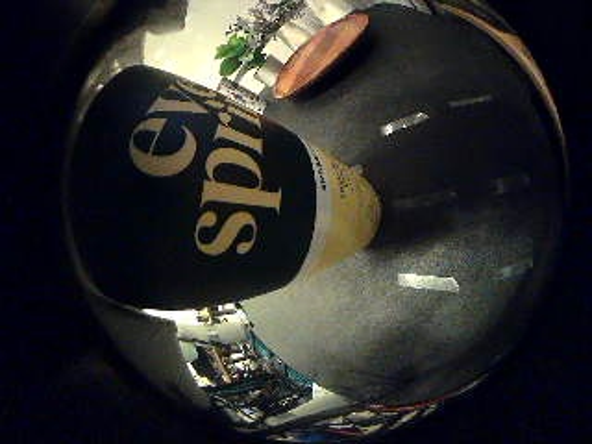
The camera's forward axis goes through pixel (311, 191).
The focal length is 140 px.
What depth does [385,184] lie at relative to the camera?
116mm

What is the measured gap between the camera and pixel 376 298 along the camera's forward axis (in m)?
0.10

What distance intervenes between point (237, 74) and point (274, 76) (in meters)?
0.34

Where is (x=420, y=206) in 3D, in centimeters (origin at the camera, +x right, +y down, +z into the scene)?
(8.1, 1.4, 9.2)

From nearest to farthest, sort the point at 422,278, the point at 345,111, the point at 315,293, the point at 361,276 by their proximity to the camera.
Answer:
the point at 422,278, the point at 361,276, the point at 315,293, the point at 345,111

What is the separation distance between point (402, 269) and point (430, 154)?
0.315 ft

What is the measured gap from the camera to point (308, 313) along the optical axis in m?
0.14

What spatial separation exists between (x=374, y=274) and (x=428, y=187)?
85 mm

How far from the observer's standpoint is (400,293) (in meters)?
0.08

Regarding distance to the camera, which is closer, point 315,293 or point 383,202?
point 383,202

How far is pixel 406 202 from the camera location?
0.10 metres

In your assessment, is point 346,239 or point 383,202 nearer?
point 346,239

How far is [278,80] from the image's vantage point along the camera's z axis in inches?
11.45

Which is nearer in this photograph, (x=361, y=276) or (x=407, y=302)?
(x=407, y=302)

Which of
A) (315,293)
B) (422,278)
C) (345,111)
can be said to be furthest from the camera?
(345,111)

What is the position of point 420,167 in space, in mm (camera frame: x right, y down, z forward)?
(86, -18, 97)

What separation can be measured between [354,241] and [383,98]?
0.15 metres

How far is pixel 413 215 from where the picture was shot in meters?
0.09

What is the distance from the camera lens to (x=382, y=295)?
93 millimetres

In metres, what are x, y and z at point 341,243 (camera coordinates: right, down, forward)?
(0.014, 0.031, 0.075)

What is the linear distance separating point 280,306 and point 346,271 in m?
0.14

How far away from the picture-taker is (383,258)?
10.2 centimetres

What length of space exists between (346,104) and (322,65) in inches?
3.46
